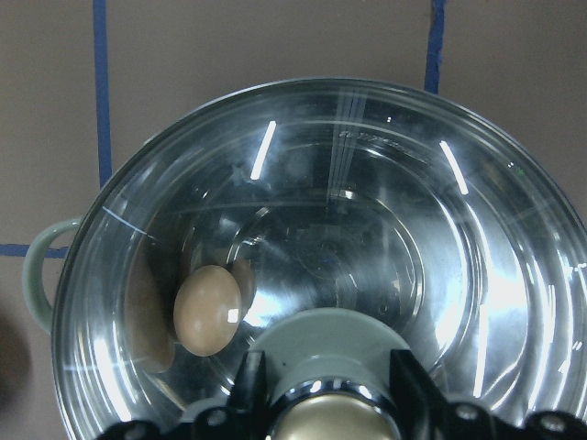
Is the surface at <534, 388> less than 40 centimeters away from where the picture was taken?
Yes
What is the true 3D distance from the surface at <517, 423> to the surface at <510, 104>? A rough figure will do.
21 centimeters
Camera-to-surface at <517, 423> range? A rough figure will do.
The depth is 21 centimeters.
